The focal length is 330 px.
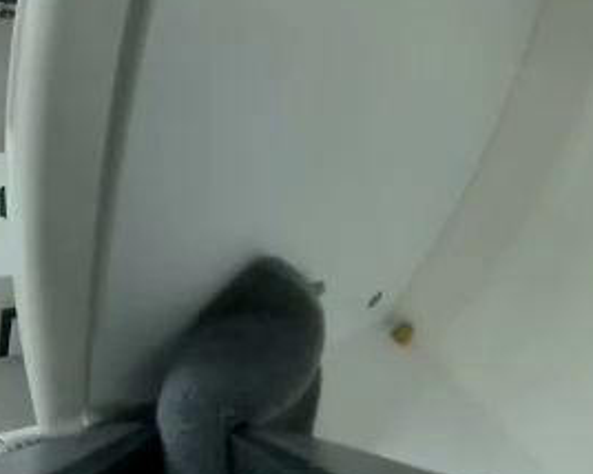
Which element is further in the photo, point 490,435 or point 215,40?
point 490,435

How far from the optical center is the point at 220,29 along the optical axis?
0.209ft

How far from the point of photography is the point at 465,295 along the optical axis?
0.246 metres

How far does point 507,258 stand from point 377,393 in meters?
0.127

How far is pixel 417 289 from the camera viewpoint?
270 mm

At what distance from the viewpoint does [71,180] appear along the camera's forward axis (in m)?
0.057

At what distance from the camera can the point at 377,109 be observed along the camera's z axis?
0.389ft

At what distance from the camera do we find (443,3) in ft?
0.383

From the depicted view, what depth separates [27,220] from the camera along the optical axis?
0.183 feet

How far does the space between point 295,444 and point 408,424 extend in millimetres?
146

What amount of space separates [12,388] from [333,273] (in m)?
1.214

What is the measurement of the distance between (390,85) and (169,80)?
0.274 ft

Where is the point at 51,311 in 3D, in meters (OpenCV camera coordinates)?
(-0.060, 0.019, 0.067)

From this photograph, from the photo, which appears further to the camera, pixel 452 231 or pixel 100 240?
pixel 452 231

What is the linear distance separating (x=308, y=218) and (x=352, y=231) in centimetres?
3.7

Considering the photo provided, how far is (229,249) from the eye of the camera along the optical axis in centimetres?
10.1

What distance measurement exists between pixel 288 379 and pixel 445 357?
0.196m

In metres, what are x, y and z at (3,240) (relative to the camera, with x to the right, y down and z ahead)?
(-0.993, -0.001, 0.863)

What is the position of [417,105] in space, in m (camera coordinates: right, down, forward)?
(0.051, -0.054, 0.137)

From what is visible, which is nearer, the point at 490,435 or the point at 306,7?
the point at 306,7

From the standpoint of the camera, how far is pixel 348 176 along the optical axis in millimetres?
127

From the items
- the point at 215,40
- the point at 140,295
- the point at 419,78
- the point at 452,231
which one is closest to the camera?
the point at 215,40

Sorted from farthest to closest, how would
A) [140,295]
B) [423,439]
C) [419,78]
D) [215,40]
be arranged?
[423,439]
[419,78]
[140,295]
[215,40]
